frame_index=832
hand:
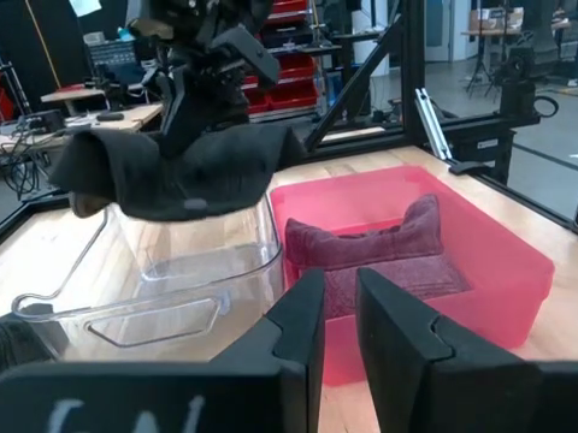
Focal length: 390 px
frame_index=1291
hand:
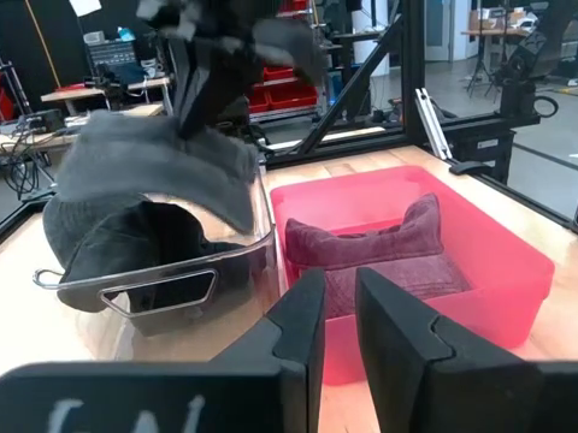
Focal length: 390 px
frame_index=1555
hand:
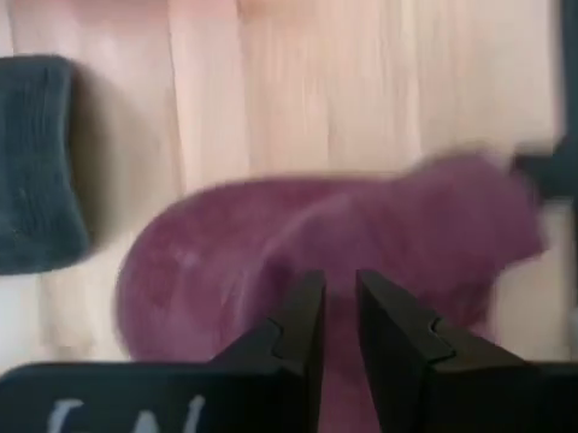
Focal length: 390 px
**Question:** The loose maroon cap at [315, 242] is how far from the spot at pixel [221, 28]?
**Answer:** 0.152 meters

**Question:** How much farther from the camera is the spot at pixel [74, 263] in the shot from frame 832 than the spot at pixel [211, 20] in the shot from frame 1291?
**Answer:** 0.224 meters

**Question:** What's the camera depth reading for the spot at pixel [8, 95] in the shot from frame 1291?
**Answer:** 3.376 meters

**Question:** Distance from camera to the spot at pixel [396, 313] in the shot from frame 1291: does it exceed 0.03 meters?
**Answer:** Yes

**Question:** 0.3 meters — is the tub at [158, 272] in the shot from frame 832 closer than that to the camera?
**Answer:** No

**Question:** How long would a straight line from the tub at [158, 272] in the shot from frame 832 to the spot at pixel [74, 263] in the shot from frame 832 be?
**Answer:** 0.130 meters

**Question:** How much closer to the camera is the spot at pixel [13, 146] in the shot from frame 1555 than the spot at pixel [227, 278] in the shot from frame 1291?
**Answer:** 0.089 meters

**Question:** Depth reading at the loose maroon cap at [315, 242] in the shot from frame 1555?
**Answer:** 0.162 meters

